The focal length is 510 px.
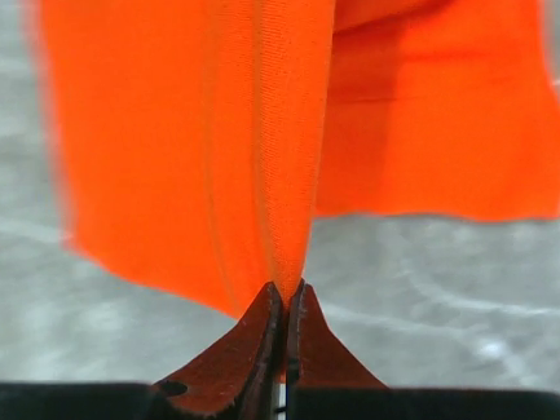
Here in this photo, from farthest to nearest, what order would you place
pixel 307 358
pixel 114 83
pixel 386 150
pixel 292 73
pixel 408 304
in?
pixel 408 304, pixel 386 150, pixel 114 83, pixel 292 73, pixel 307 358

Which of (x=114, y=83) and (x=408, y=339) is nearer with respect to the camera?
(x=114, y=83)

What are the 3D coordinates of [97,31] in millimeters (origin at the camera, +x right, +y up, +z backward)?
(-84, 83, -243)

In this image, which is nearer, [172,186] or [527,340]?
[172,186]

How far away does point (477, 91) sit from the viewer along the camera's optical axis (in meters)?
0.263

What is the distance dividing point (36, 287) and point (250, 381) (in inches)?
9.09

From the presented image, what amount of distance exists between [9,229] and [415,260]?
0.218 meters

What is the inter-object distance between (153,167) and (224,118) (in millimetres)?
46

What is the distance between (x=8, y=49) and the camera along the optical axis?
250mm

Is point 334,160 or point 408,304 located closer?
point 334,160

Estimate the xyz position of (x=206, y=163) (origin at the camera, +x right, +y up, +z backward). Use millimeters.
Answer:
(-35, 22, -246)

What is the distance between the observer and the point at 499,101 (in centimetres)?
26.5

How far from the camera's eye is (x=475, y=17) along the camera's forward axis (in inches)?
9.96

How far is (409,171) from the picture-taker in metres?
0.270

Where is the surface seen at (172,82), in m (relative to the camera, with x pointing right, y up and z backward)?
(-0.050, 0.059, -0.242)

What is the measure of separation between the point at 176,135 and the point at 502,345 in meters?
0.227

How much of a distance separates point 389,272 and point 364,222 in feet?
0.109

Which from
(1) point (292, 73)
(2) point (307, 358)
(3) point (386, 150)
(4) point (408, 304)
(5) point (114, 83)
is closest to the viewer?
(2) point (307, 358)

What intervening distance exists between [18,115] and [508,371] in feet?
1.022

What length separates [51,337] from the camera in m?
0.279

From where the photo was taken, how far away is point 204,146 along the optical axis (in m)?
0.244

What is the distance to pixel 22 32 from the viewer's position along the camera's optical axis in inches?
9.79

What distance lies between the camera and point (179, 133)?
0.247m
